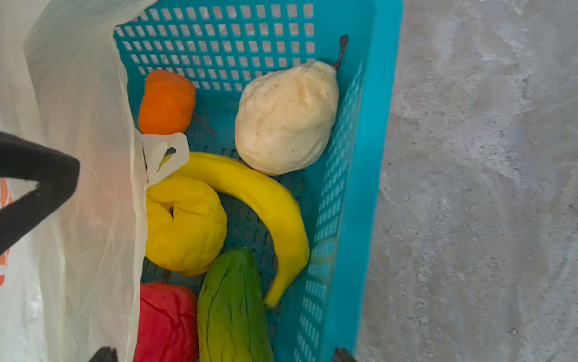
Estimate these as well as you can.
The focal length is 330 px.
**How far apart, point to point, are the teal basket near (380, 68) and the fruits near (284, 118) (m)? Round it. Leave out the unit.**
0.07

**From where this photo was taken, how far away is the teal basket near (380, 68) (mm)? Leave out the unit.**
173

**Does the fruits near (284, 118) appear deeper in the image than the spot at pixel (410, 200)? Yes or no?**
No

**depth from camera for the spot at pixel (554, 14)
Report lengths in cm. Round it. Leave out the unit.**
28

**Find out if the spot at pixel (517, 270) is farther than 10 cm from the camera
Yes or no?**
Yes

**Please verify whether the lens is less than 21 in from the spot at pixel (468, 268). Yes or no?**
Yes

